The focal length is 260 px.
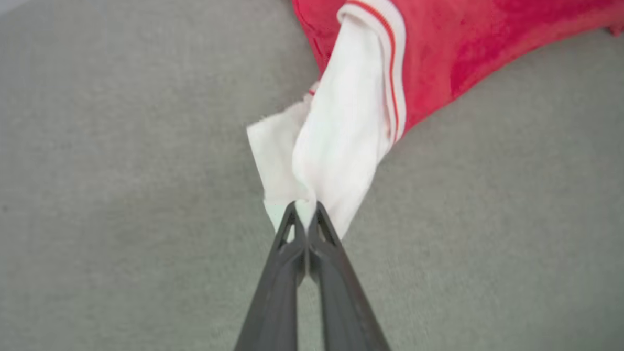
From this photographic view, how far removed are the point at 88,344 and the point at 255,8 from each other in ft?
0.919

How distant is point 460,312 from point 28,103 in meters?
0.372

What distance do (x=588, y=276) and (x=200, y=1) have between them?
38.4 centimetres

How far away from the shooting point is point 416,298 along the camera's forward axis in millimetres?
177

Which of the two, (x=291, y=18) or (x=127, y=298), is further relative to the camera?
(x=291, y=18)

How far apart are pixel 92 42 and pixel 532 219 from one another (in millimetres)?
381

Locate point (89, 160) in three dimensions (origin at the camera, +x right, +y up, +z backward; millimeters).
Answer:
(-167, 11, -185)

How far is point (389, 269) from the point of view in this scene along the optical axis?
0.177 meters

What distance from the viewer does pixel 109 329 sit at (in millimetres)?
164

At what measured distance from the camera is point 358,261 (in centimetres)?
17.6

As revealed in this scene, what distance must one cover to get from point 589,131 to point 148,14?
38.3 centimetres

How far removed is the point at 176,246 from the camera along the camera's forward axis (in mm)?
173

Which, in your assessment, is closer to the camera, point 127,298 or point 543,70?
point 127,298

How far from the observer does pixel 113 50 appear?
0.204 meters

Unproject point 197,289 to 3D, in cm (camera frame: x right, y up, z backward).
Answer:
(-7.6, -7.5, -16.9)

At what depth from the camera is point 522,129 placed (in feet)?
0.650

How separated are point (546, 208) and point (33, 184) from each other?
1.271 feet

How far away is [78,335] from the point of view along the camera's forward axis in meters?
0.163

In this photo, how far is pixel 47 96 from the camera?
19.7 centimetres

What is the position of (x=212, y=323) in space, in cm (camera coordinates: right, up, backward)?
(-6.5, -9.7, -16.7)
